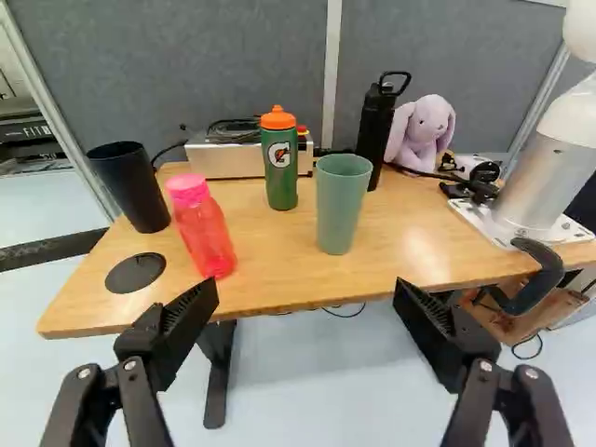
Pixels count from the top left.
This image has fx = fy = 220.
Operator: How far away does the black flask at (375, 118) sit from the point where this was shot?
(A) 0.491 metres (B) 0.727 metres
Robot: A
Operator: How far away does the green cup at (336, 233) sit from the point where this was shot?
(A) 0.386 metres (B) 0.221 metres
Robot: A
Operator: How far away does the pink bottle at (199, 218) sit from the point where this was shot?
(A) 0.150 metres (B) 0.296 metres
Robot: B
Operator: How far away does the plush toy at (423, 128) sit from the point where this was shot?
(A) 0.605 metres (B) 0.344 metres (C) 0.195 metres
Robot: A
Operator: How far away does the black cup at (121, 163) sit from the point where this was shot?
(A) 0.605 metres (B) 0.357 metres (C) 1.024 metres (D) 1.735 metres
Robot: B
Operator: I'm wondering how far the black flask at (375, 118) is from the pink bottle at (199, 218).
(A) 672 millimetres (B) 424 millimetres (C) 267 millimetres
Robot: B
